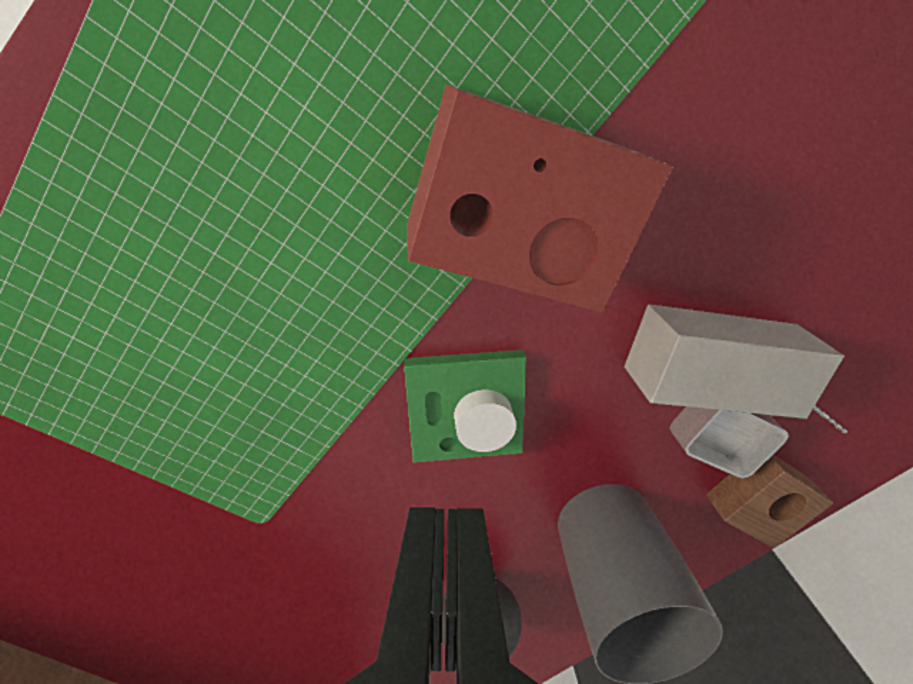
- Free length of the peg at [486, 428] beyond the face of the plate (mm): 16mm
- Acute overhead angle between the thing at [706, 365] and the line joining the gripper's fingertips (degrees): 9 deg
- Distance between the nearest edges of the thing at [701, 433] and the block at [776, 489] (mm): 16mm
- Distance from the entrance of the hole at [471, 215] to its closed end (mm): 20mm
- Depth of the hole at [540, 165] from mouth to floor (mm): 8mm
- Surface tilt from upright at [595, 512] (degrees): 4 deg
